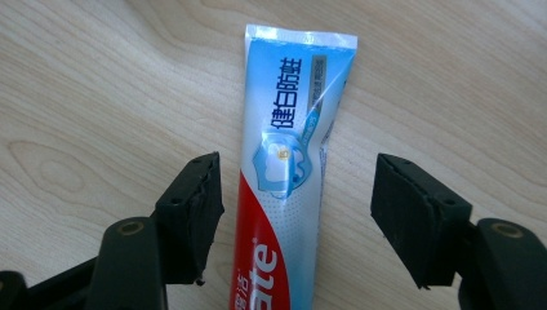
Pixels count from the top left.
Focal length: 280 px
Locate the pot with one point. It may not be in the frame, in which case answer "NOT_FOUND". NOT_FOUND
Does the photo show a tube? Reply YES or NO. YES.
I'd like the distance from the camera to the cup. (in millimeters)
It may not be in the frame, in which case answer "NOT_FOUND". NOT_FOUND
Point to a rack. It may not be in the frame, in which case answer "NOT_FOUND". NOT_FOUND
So how far away from us is the point at (x=545, y=100) in this picture (millimeters)? 161 mm.
Which sits further from the lens, the point at (x=247, y=109) or the point at (x=448, y=107)? The point at (x=448, y=107).
